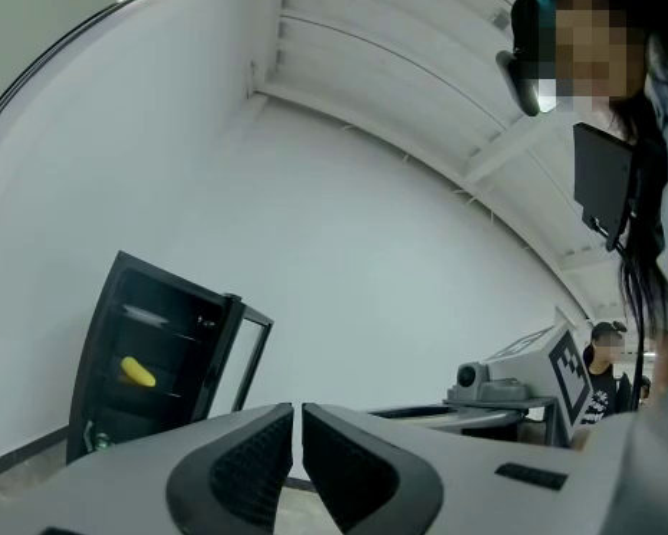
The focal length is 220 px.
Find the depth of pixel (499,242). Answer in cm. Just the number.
209.7
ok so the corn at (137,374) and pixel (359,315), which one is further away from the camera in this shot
pixel (359,315)
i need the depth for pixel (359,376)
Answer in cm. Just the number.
130.8
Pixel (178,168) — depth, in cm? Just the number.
106.3
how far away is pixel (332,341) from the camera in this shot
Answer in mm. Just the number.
1310
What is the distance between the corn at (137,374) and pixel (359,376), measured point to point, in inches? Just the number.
48.0
